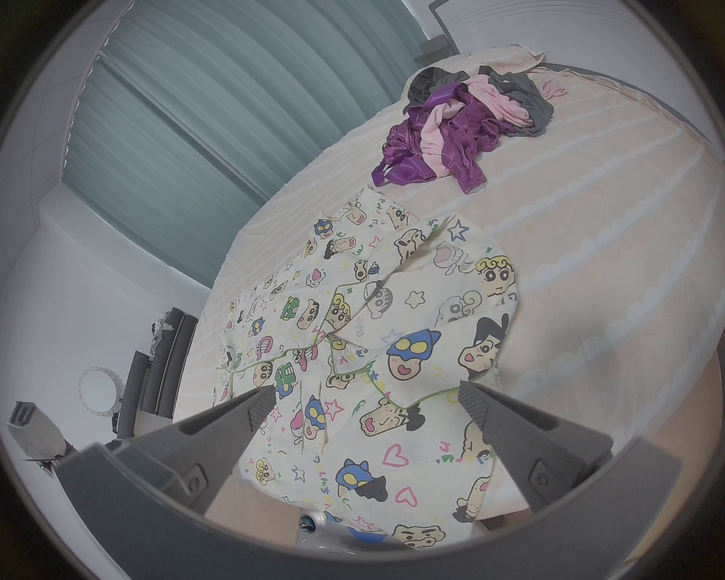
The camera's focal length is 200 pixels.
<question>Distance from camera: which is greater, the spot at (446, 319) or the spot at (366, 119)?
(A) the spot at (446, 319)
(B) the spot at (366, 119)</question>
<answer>B</answer>
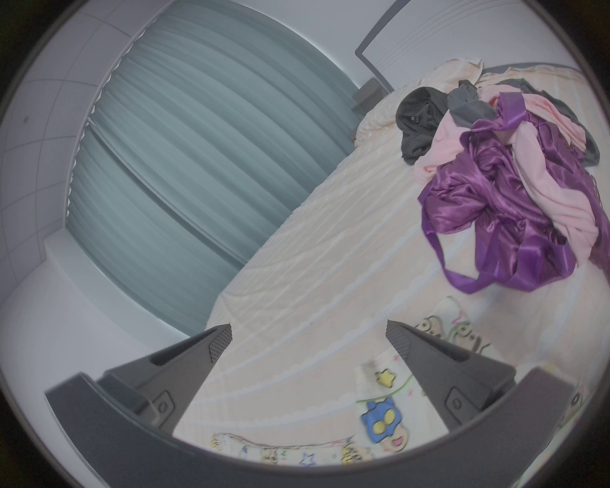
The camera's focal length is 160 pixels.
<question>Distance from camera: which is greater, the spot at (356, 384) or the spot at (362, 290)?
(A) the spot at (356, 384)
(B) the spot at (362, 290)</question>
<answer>B</answer>
